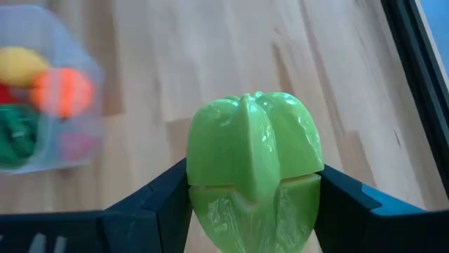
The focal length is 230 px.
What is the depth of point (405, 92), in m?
0.249
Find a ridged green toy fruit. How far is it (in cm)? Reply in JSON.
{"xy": [255, 154], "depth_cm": 7.6}
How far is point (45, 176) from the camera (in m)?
0.248
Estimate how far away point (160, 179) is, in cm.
7.9
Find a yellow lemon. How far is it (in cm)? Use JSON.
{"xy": [24, 64], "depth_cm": 21.8}
